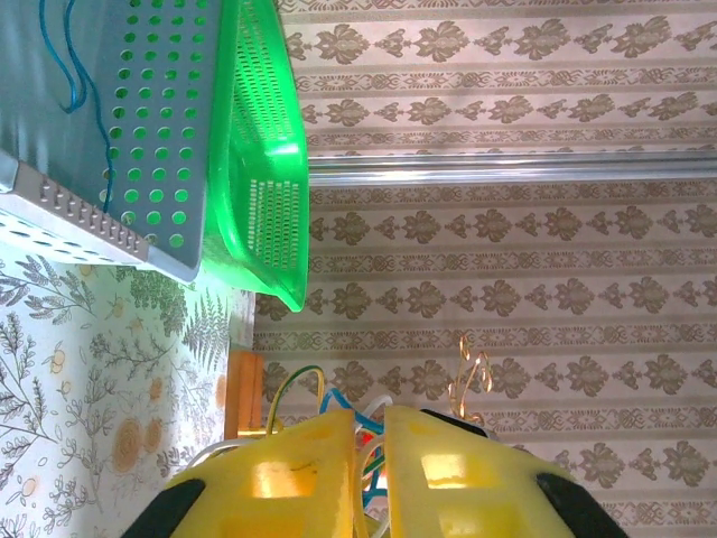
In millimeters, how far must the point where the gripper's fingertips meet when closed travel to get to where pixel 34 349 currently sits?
235

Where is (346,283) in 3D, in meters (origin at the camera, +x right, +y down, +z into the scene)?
(-0.029, 0.024, 0.800)

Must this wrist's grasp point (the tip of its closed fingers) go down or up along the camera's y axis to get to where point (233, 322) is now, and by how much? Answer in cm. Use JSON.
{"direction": "down", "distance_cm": 3.8}

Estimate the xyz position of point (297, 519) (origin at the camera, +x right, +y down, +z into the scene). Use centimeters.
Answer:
(-0.9, 3.3, 5.8)

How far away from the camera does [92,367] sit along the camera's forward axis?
0.290 m

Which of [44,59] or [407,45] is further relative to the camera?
[407,45]

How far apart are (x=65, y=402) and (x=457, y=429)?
27.5cm

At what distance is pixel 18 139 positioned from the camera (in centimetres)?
22.7

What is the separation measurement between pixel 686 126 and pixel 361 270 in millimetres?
628

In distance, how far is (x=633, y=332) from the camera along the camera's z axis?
76.7cm

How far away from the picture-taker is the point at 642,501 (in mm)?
686

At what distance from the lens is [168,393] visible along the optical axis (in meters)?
0.399

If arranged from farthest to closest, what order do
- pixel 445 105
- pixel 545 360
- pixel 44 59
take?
1. pixel 545 360
2. pixel 445 105
3. pixel 44 59

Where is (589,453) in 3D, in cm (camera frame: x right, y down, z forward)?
(37.3, 30.1, 70.9)

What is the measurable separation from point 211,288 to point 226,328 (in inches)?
3.08

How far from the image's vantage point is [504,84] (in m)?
0.662

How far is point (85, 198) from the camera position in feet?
0.883

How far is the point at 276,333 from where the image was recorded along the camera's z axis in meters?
0.773

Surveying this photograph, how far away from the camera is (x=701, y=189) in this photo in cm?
84.4

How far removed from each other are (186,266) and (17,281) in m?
0.086

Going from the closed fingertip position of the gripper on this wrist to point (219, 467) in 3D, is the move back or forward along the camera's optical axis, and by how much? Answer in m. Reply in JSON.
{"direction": "back", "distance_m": 0.024}

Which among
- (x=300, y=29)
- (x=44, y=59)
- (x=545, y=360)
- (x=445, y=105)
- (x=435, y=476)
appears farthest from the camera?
(x=545, y=360)

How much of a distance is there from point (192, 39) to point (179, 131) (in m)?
0.072

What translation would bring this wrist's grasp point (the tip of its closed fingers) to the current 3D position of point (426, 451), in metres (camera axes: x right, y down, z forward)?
(0.009, -0.005, -0.022)

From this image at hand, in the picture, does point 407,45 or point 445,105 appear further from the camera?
point 445,105

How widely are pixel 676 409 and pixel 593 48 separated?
595 mm

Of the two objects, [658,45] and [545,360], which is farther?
[545,360]
